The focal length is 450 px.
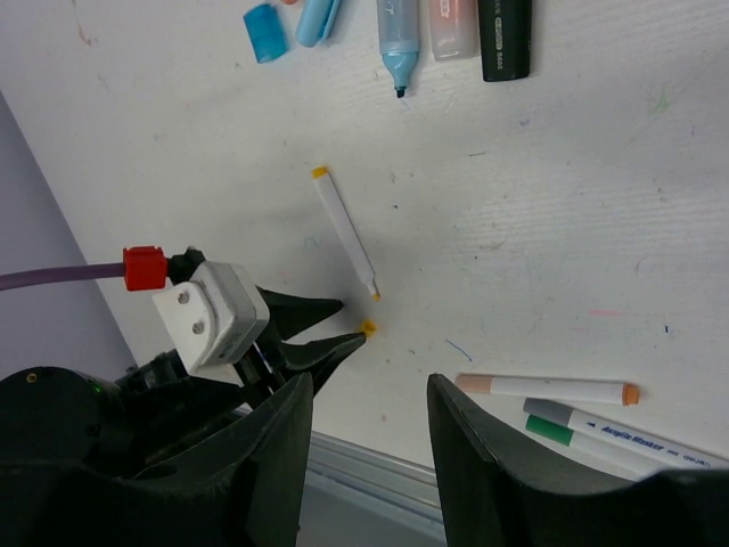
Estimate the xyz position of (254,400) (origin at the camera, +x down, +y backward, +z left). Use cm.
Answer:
(7.4, -27.8, 7.4)

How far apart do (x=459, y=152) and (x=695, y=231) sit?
0.130 m

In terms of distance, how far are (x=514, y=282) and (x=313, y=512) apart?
0.477 metres

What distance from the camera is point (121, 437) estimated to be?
22.8 cm

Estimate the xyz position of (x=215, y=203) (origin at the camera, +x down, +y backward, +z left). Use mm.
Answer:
(-77, -444, 157)

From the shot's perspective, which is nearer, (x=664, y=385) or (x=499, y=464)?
(x=499, y=464)

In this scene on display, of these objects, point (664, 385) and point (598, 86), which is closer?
point (598, 86)

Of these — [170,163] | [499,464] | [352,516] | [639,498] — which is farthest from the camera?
[352,516]

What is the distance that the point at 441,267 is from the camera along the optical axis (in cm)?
31.4

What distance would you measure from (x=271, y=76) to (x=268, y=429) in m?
0.308

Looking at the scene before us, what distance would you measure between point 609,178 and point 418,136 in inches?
4.49

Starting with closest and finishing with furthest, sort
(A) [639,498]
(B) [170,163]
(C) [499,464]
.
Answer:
(A) [639,498] < (C) [499,464] < (B) [170,163]

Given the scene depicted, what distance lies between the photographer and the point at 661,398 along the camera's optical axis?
0.260 m

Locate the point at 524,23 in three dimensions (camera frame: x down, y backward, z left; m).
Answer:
(-0.124, -0.213, -0.073)

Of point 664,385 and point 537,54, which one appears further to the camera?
point 664,385

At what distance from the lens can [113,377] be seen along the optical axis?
79.9cm

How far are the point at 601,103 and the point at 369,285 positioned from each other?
20.3 cm

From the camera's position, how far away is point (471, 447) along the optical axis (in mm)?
85

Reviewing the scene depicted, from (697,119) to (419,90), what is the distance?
0.470 ft

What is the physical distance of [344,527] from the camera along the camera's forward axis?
22.28 inches

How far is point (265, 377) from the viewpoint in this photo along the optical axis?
289 millimetres

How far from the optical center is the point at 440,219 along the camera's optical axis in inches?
11.75

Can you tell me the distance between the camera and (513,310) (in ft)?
0.967
